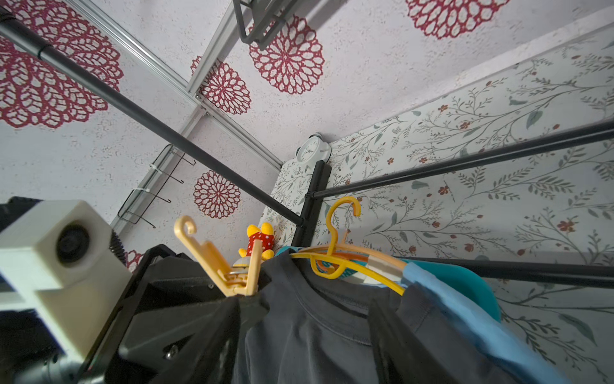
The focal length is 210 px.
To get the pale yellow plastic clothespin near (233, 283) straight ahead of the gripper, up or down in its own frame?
down
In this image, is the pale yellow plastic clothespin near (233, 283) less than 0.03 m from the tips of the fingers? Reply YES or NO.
NO
